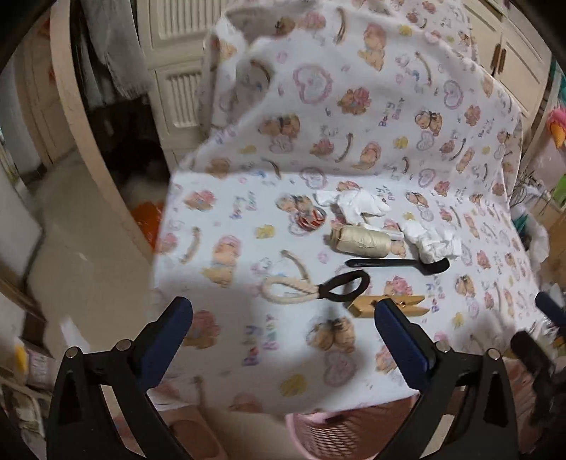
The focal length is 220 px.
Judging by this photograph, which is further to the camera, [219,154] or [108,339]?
[108,339]

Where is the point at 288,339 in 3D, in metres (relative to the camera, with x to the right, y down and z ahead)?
(0.005, 0.072, 0.140)

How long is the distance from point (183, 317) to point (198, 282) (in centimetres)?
7.2

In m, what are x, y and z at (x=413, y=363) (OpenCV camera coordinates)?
(0.051, 0.049, 0.063)

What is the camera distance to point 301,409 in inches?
4.34

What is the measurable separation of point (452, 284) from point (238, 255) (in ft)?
0.710

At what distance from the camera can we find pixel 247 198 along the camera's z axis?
0.715ft

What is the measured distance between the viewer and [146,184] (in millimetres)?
855

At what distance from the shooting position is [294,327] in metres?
0.146

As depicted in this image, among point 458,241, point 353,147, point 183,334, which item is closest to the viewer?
point 183,334

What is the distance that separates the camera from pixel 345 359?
0.434 ft

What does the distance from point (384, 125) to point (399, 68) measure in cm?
6.4

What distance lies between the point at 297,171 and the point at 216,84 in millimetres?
143

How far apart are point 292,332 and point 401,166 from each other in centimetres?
22.6

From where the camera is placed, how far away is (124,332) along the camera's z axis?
48.0 centimetres

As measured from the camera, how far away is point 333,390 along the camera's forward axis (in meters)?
0.119

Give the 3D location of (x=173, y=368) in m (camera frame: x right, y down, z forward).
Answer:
(-0.076, 0.092, 0.118)

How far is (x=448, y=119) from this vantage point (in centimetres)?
16.4

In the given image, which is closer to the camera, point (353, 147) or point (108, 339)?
point (353, 147)

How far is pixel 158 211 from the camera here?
61.4cm

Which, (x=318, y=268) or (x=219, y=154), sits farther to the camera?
(x=219, y=154)

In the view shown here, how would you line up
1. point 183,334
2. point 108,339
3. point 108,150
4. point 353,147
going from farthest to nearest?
point 108,150
point 108,339
point 353,147
point 183,334

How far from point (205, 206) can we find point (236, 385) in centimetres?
16.3
